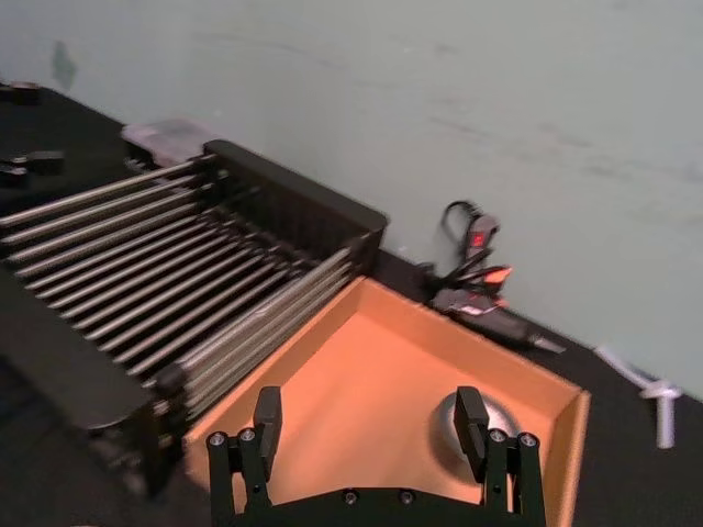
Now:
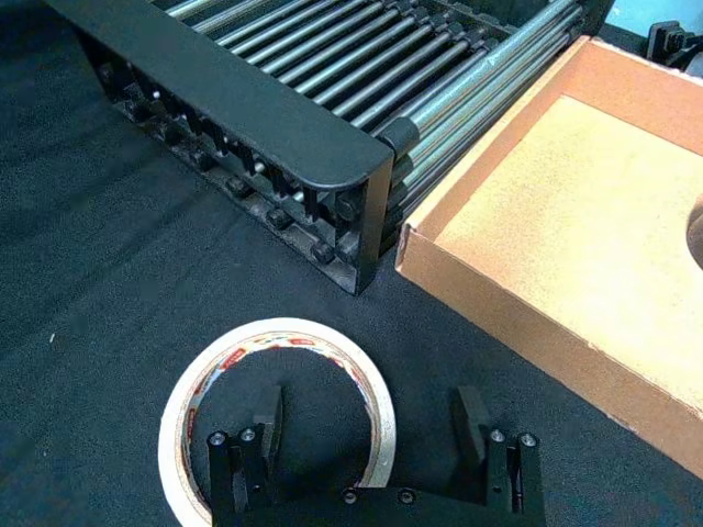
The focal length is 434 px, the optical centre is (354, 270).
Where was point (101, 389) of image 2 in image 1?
out of view
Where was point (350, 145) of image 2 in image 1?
[121, 392]
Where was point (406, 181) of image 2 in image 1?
[190, 403]
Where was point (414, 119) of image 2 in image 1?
[187, 363]
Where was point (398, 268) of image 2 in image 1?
[190, 471]
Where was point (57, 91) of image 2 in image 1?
out of view
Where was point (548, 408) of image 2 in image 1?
out of view
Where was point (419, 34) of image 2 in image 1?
[250, 264]
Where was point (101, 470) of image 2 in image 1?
out of view
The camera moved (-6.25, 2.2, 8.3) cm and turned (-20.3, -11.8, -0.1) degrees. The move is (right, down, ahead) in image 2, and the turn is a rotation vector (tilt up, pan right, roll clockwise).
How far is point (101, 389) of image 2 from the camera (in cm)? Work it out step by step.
In image 1: out of view, so can't triangulate
Estimated depth ≈ 18.3 cm
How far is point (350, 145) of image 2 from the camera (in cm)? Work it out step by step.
In image 1: (121, 392)
Lens distortion: small
Corrected for the turn = (121, 392) rotated by (20.3, 11.8, 0.1) degrees = (232, 231)
Disparity in x = 232 - 350 = -118 px
Pixels from centre = 232 - 354 = -122 px
Depth = (focal length * move right - pixels from centre * move ahead) / disparity = (434 * (-6.25) - (-122) * 8.3) / (-118) = (-2712.5 - (-1012.6)) / (-118) = -1699.9 / (-118) = 14.4 cm
